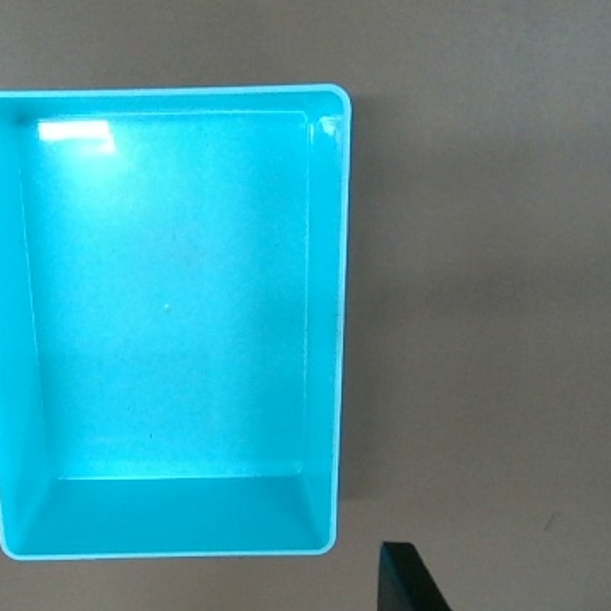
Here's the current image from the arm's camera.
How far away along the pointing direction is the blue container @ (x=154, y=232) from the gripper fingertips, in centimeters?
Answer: That'd be 36.2cm.
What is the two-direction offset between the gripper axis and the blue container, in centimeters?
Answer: Go 4.6cm left and 10.6cm up.
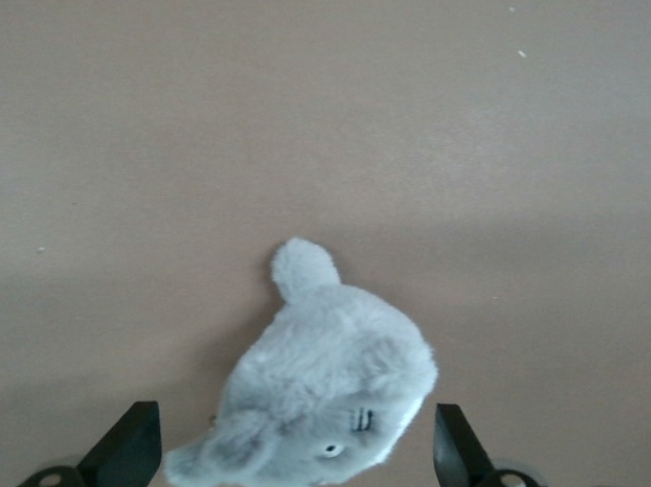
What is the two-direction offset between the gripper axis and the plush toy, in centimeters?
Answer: Go 1.0cm right and 1.3cm up.
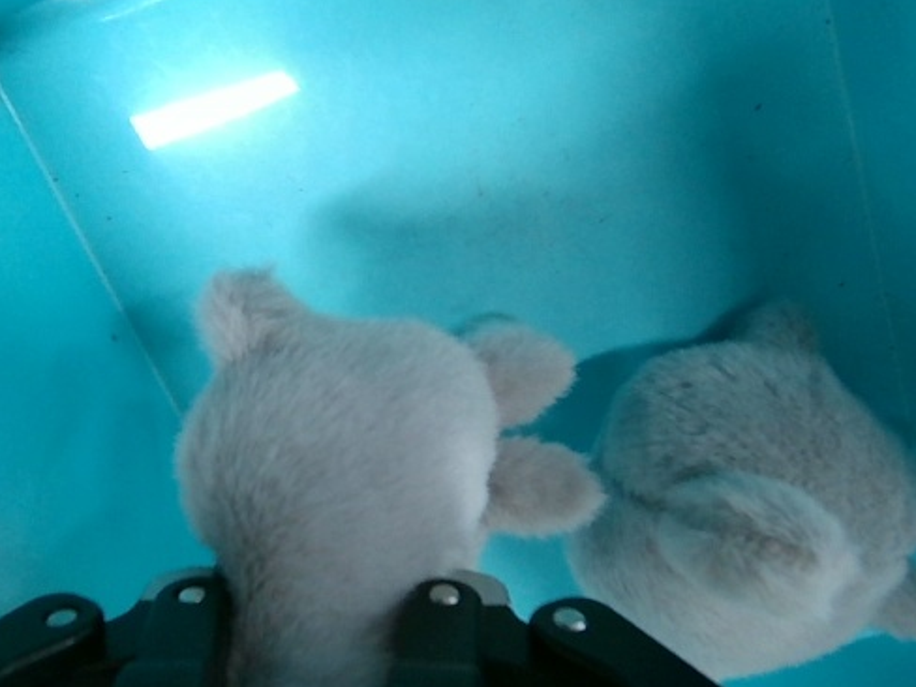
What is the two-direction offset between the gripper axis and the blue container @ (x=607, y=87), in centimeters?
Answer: Go 7.3cm right and 11.5cm up.
